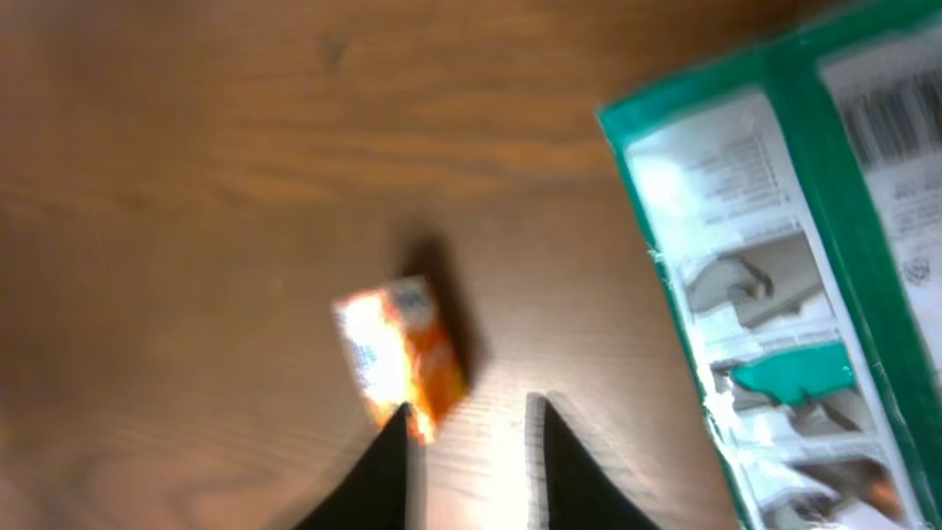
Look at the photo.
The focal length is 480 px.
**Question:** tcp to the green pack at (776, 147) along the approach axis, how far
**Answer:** 128 mm

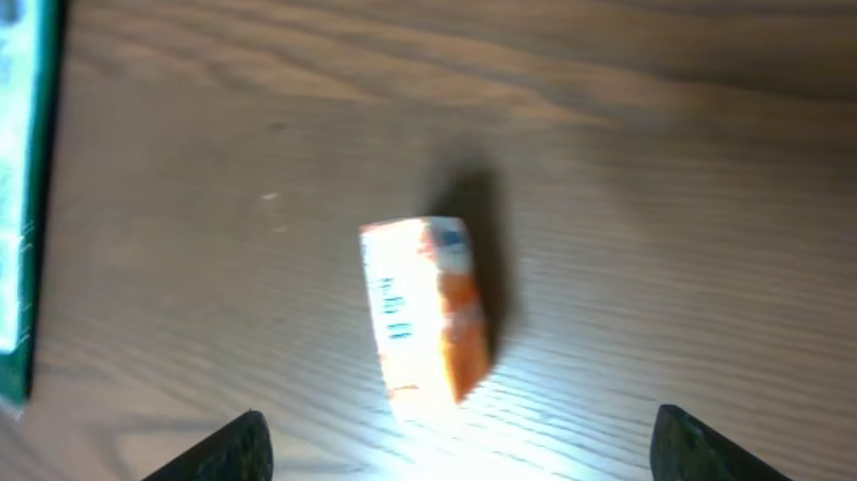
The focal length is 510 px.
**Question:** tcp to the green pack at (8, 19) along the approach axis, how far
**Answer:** 247 mm

